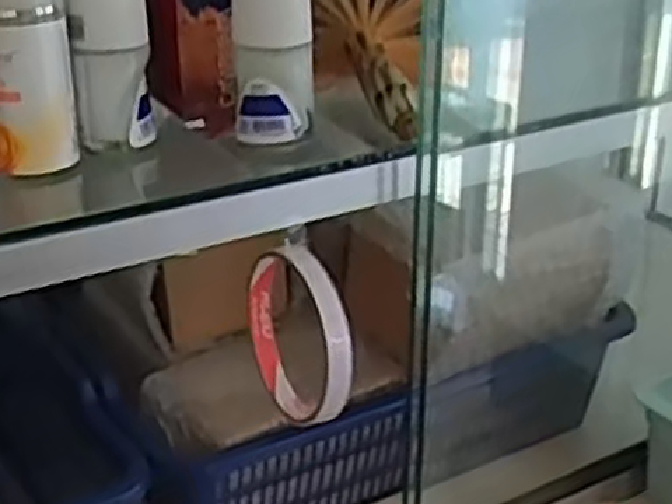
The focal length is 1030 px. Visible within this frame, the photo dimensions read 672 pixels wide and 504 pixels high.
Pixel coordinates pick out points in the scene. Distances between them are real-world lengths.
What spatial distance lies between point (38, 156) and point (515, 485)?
388 millimetres

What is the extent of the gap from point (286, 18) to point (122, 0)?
7.4 cm

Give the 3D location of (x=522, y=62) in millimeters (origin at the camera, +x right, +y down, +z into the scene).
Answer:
(420, -427, 2342)

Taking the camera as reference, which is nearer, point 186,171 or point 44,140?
point 44,140

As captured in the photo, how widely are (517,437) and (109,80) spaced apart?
0.367 m

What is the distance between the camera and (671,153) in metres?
2.041

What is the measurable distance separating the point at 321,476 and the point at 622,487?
188 mm

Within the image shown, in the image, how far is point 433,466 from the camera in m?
0.643

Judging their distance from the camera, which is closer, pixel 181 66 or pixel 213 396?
pixel 181 66

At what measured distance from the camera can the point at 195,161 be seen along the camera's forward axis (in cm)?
52.1

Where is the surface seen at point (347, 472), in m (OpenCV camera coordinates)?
(0.006, 0.122, 0.574)

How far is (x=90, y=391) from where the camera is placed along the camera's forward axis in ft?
1.917

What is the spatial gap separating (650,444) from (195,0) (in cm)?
36.9

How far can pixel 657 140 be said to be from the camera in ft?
6.873

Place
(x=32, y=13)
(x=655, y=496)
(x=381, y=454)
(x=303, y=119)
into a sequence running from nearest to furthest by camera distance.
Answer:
(x=32, y=13) → (x=303, y=119) → (x=381, y=454) → (x=655, y=496)

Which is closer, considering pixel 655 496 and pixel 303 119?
pixel 303 119

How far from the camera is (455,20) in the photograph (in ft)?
8.228

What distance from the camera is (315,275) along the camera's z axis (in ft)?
1.491

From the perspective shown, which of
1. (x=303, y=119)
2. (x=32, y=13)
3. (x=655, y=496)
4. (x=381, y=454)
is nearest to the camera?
(x=32, y=13)

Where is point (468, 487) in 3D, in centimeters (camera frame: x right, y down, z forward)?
(8.3, 14.9, 66.0)

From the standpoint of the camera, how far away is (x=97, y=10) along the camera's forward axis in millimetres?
457

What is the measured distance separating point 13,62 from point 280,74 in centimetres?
11.9

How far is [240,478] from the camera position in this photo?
570mm
